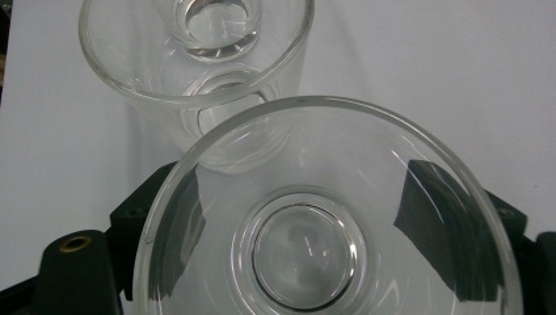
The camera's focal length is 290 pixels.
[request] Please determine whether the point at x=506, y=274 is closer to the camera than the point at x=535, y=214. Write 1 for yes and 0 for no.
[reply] 1
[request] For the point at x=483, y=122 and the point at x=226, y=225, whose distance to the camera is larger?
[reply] the point at x=483, y=122
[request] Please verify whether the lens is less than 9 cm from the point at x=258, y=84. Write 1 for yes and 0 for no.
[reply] 0
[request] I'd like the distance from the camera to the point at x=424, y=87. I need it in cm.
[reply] 17.4 cm
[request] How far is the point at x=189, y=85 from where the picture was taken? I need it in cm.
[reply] 17.7 cm
